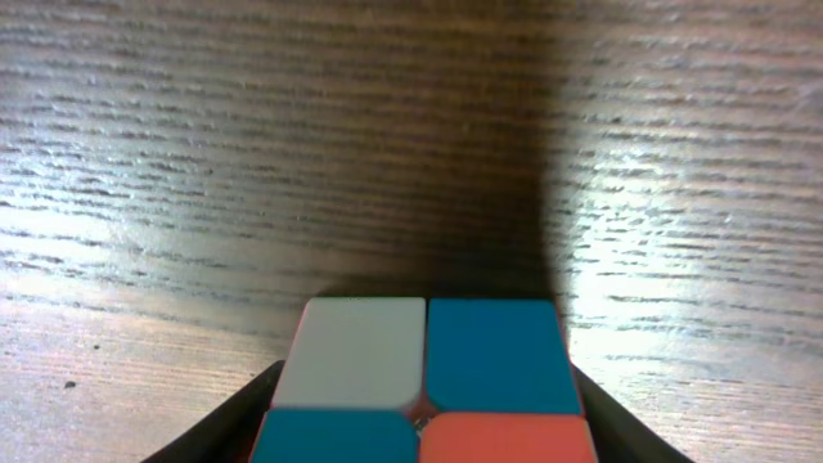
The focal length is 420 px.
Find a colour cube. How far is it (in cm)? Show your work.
Position in the image: (404, 362)
Edges: (279, 380), (572, 380)
Size in the image = 572 - 279 = 293 px
Real size: about 4.9 cm
Distance from the camera = focal length * real size / size in the image = 420 * 4.9 / 293 = 7.0 cm
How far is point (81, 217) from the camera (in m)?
0.080
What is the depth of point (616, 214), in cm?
7.0
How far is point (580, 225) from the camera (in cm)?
7.2
